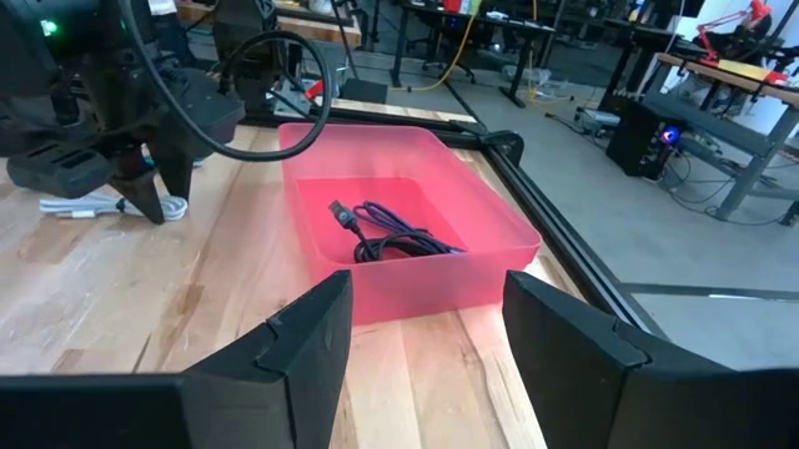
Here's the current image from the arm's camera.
- Say whether the pink bin at (390, 166) is left of the gripper. Write 1 for yes and 0 for no.
= 1
- Tell me the along-axis distance from the gripper's tips to the pink bin at (390, 166). Answer in cm. Roughly is fine. Number only.
= 43
